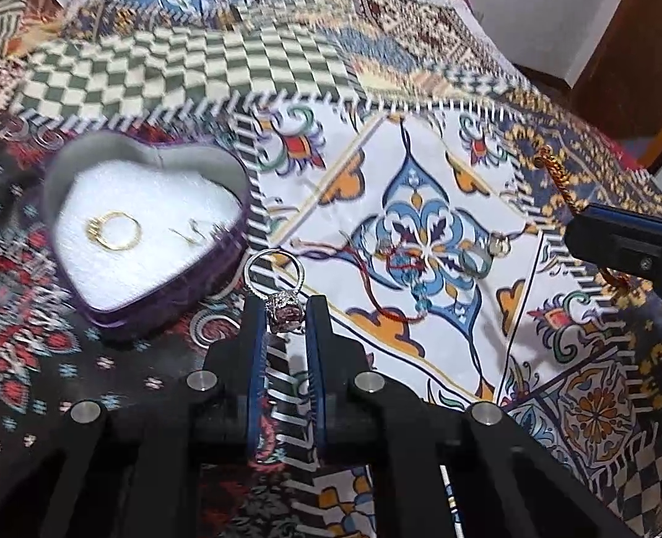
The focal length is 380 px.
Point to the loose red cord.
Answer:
(368, 287)

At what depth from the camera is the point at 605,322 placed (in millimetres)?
188

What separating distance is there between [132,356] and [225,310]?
0.155 ft

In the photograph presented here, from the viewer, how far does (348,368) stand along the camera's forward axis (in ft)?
0.305

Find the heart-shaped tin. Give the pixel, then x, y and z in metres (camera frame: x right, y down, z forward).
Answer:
[163, 291], at (-0.062, 0.010, 0.134)

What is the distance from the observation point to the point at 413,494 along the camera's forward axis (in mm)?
55

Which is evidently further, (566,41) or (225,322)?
(566,41)

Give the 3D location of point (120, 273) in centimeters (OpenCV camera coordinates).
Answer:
(-8.3, 0.4, 13.6)

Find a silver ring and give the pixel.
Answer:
[278,288]

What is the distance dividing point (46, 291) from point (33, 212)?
0.051 metres

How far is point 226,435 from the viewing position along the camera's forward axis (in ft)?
0.233

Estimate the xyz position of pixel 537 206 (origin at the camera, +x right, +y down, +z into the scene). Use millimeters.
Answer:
(157, -41, 255)

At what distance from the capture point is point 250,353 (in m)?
0.092

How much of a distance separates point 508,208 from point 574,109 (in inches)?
84.19

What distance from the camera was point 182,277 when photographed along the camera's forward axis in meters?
0.139

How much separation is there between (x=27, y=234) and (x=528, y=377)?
0.917ft

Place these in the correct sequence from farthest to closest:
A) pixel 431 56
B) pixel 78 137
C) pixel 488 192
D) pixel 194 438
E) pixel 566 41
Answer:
pixel 566 41 > pixel 431 56 > pixel 488 192 > pixel 78 137 > pixel 194 438

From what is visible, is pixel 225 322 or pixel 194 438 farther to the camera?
pixel 225 322

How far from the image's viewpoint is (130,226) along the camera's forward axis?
0.151 m

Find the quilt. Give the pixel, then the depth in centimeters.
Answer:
(411, 161), 22.9 centimeters

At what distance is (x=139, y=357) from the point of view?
0.471 feet
